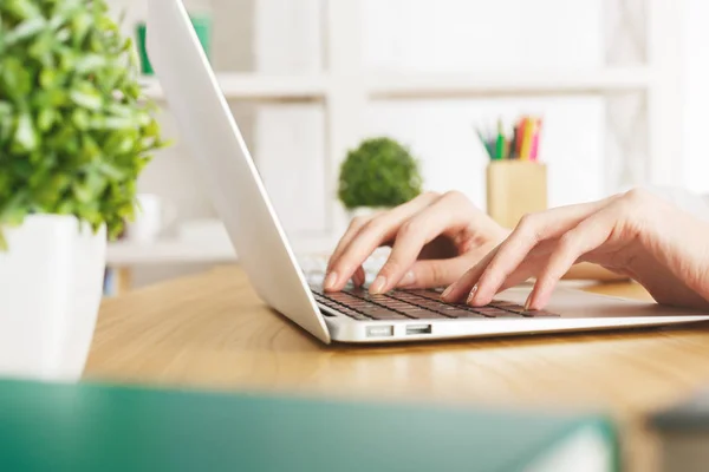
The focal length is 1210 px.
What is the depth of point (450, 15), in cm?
180.7
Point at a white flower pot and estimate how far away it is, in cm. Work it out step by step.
Location: (365, 211)
Edges: (348, 215), (388, 208)
Size in the image = √((388 - 348)² + (215 - 208)²) = 41 px
Real size ≈ 5.3 cm
Distance = focal length · real size / size in the image = 1210 · 5.3 / 41 = 156.4 cm
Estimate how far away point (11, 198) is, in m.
0.71
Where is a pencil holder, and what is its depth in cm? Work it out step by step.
Location: (515, 190)
Edges: (494, 218), (535, 162)
Size in the image = √((535 - 494)² + (218 - 162)²) = 69 px
Real size ≈ 7.7 cm
Distance = focal length · real size / size in the image = 1210 · 7.7 / 69 = 135.0 cm
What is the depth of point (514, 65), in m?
1.82
